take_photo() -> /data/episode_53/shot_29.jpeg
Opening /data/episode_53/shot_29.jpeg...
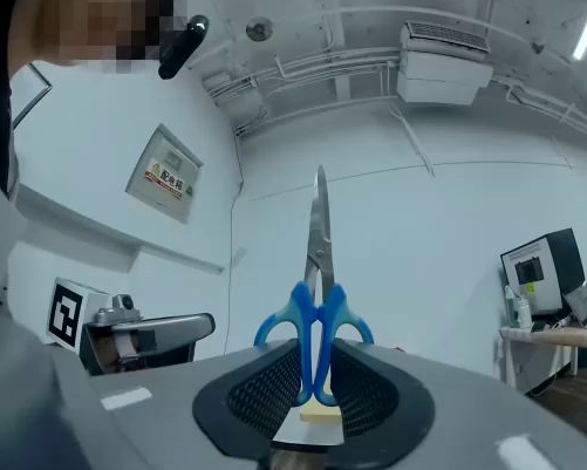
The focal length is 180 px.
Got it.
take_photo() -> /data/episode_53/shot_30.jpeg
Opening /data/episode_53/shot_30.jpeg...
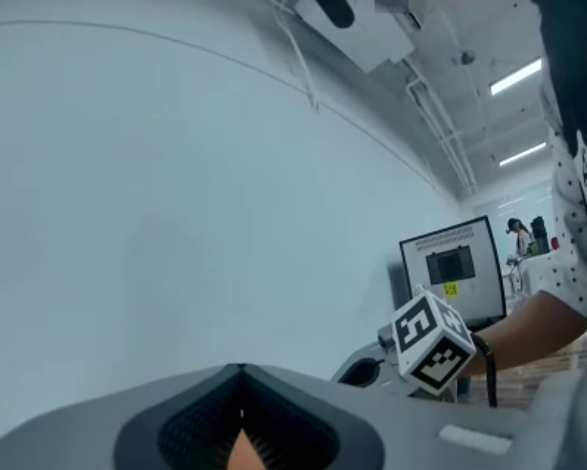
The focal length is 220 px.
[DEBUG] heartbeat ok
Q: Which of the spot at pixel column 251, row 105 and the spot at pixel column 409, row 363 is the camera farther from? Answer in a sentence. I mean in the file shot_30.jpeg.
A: In terms of distance to the camera, between the spot at pixel column 251, row 105 and the spot at pixel column 409, row 363 the larger belongs to the spot at pixel column 251, row 105.
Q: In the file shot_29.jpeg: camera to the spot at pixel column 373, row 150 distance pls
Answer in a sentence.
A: The spot at pixel column 373, row 150 appears at a camera distance of 5.0ft.
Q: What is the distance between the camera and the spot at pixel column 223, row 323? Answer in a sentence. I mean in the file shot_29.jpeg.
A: The camera depth at the spot at pixel column 223, row 323 is 4.1ft.
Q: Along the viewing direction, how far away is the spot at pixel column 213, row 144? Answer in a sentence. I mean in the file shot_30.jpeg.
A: By my estimate, the spot at pixel column 213, row 144 is 2.2ft from the camera.
